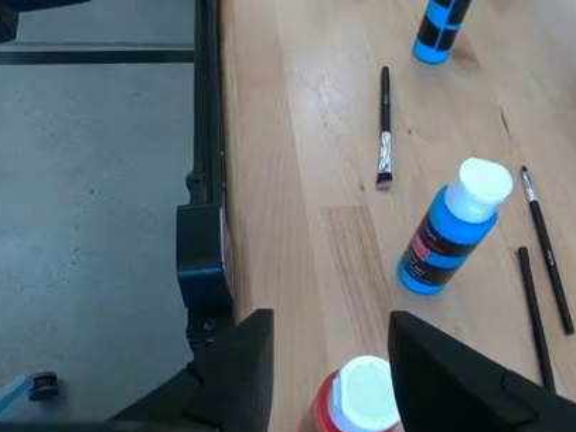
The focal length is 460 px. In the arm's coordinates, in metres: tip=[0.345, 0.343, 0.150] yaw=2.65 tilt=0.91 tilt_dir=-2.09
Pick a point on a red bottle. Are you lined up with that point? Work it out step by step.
Red bottle: pixel (353, 411)
Going straight down, the gripper lands at: (308, 422)
Gap right in the image: about 0.013 m
Gap up in the image: about -0.005 m (measured parallel to the ground, though from here the point appears above the landing spot)
Image right, in the arm's axes = (cos(yaw), sin(yaw)) = (cos(2.65), sin(2.65)) = (-0.882, 0.472)
Image up, in the arm's axes = (-sin(yaw), cos(yaw)) = (-0.472, -0.882)
Move = gap right * image right + gap up * image up = 0.013 * (-0.882, 0.472) + (-0.005) * (-0.472, -0.882) = (-0.009, 0.011) m
Goal = tip + move = (0.345, 0.343) + (-0.009, 0.011) = (0.336, 0.354) m
Length of the move = sqrt((-0.009)^2 + 0.011^2) = 0.014 m
Lined up (within 0.02 m)? 0.014 < 0.02, so yes
